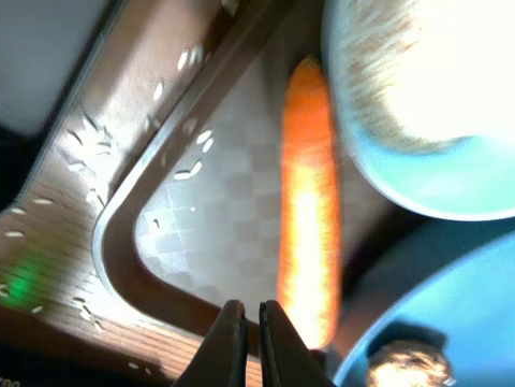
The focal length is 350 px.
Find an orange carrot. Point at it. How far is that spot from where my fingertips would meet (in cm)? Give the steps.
Where the fingertips would meet: at (249, 317), depth ≈ 9.5 cm
Orange carrot: at (308, 291), depth ≈ 15.0 cm
Forward = object depth - fingertip depth = 15.0 - 9.5 = 5.5 cm
Right of the fingertips ≈ 2.5 cm
Down from the fingertips ≈ 0.8 cm
Straight-line distance = sqrt(forward^2 + right^2 + down^2) = sqrt(5.5^2 + 2.5^2 + 0.8^2) = 6.1 cm
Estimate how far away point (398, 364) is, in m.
0.21
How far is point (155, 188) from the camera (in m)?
0.15
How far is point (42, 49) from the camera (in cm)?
11.7
